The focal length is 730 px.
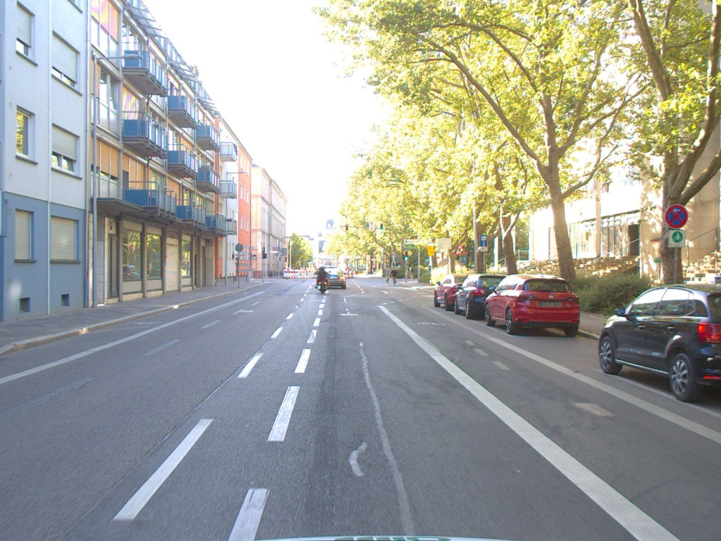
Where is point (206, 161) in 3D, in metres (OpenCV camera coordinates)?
(-10.97, -7.43, 51.66)

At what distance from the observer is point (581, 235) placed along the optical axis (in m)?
63.9

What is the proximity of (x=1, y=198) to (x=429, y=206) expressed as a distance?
4096cm

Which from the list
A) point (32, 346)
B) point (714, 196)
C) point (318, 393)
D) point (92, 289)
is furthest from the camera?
point (714, 196)

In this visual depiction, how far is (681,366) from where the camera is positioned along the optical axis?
9352mm

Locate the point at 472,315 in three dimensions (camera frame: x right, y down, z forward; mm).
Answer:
(3663, 1412, 23981)

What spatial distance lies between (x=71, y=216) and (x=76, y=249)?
1303 mm

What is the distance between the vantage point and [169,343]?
51.4 feet

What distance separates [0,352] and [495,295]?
12.8 metres

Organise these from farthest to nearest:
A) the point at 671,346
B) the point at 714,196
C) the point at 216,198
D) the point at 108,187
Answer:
the point at 216,198, the point at 714,196, the point at 108,187, the point at 671,346

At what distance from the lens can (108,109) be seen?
28.8m

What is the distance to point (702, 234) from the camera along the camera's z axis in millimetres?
33953

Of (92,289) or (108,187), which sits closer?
(92,289)

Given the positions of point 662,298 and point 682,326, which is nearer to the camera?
point 682,326

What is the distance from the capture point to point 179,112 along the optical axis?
38458mm

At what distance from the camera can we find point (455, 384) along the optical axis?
32.6 ft

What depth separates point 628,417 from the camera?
7974mm

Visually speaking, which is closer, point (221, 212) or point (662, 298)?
point (662, 298)

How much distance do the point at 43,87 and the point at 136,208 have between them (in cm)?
766

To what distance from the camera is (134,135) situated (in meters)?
30.4

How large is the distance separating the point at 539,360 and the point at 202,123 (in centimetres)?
4052

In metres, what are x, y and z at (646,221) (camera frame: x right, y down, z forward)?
(7.55, -1.23, 19.28)

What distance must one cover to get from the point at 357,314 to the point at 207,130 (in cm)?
2536
